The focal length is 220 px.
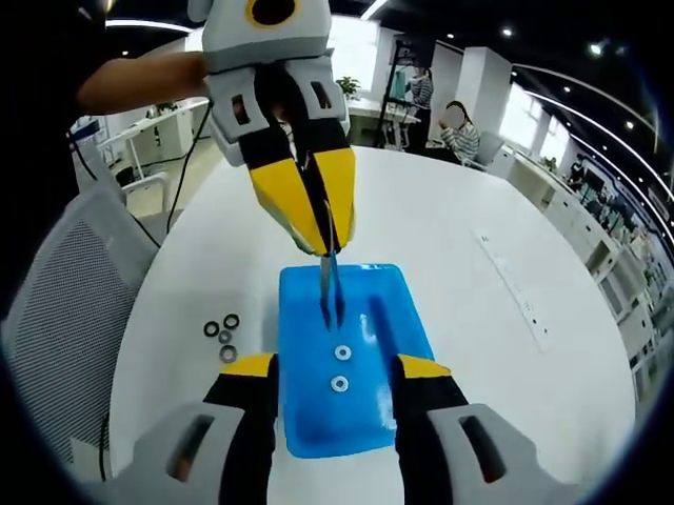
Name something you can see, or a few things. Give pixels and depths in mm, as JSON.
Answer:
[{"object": "container", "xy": [363, 410], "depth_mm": 165}]

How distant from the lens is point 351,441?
0.468 feet

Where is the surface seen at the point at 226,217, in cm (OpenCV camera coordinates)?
(-18.9, -6.9, 34.1)

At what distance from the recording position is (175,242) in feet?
0.933

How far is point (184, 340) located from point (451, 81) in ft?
15.884

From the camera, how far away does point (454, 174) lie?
66.2cm

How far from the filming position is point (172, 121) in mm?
2031

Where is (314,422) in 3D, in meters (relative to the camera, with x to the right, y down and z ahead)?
(-0.021, 0.142, 0.154)

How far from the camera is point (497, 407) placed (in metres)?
0.161

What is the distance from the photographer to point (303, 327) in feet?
0.726

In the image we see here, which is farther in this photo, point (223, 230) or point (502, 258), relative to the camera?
point (502, 258)

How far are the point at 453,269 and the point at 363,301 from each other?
16.5cm

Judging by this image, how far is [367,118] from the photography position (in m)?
2.379

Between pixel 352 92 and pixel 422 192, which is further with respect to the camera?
pixel 352 92

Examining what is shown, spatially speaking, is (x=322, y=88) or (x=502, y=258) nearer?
(x=322, y=88)

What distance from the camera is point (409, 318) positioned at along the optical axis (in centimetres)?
19.5

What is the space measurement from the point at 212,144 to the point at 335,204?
3896 millimetres

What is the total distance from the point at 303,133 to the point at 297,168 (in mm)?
24
